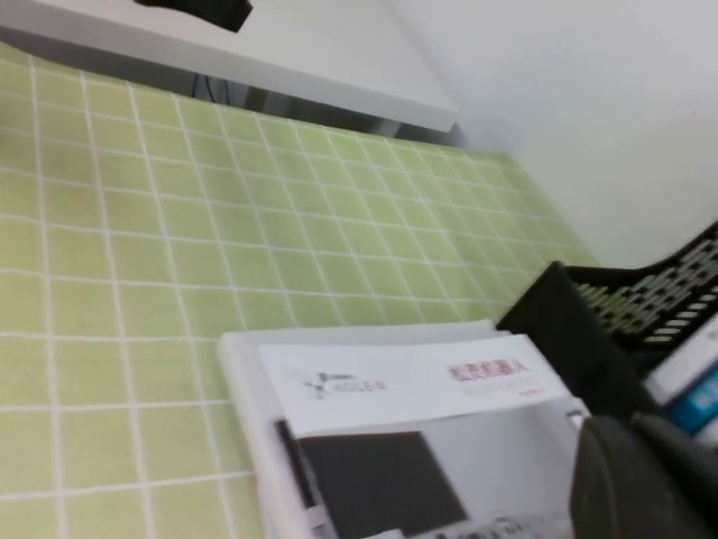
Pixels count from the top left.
Straight-line distance, the white shelf near [226, 57] to the surface at [71, 513]: 19.2 in.
The camera sees the surface at [509, 161] at a depth of 32.4 in.
Between the surface at [19, 314] and the holder near [562, 327], the distance is 13.4 in.
The distance from the camera to the holder near [562, 327] comes out to 18.4 in.
With the surface at [503, 420] set to zero depth, the surface at [670, 142] sits at 11.6 in.
Measured point to point, the surface at [632, 69] and the surface at [249, 42] are 15.8 in apart.
The white shelf near [226, 57] lies at roughly 26.6 in from the camera.
